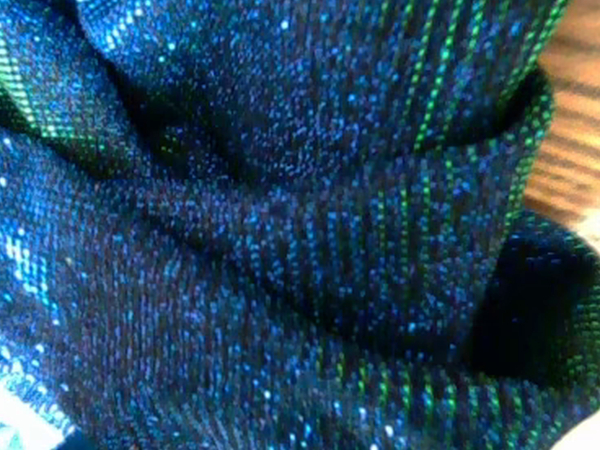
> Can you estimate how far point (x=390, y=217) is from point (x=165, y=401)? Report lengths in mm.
About 38 millimetres apart.
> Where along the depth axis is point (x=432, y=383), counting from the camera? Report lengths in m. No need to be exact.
About 0.06 metres from the camera.
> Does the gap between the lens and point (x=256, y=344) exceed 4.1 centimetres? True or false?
true
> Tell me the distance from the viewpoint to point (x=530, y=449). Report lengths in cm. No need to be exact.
It's roughly 6 centimetres from the lens.
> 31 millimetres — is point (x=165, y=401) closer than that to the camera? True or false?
false
